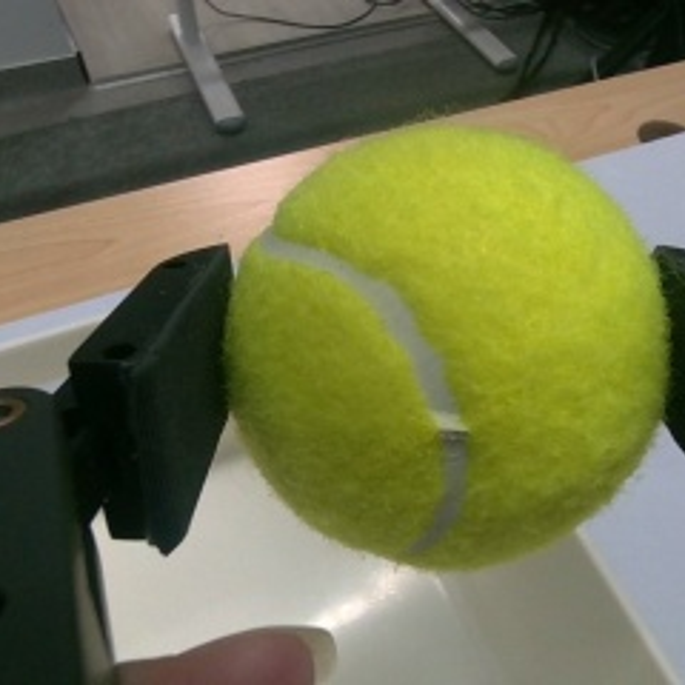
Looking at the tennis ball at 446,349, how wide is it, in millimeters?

54

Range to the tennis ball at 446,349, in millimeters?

62

